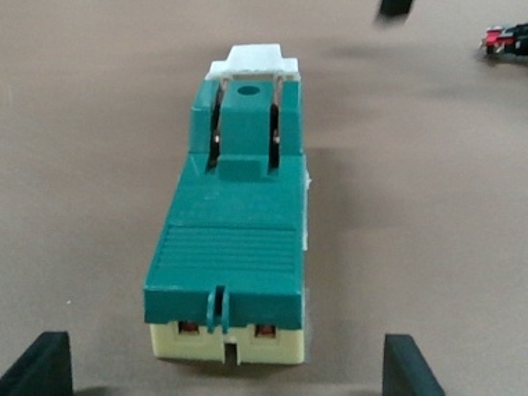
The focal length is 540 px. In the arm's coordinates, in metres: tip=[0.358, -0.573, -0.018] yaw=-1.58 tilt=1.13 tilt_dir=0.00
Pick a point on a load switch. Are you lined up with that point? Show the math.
Load switch: pixel (234, 227)
Going straight down, the gripper lands at: (225, 366)
Gap right in the image ≈ 0.004 m
Gap up in the image ≈ 0.021 m
Image right, in the arm's axes = (cos(yaw), sin(yaw)) = (cos(-1.58), sin(-1.58)) = (-0.009, -1.000)
Image up, in the arm's axes = (-sin(yaw), cos(yaw)) = (1.000, -0.009)
Move = gap right * image right + gap up * image up = 0.004 * (-0.009, -1.000) + 0.021 * (1.000, -0.009) = (0.021, -0.004) m
Target = tip + move = (0.358, -0.573) + (0.021, -0.004) = (0.379, -0.577) m
Distance to move = sqrt(0.021^2 + (-0.004)^2) = 0.021 m
Lined up (within 0.02 m)? 0.021 >= 0.02, so no
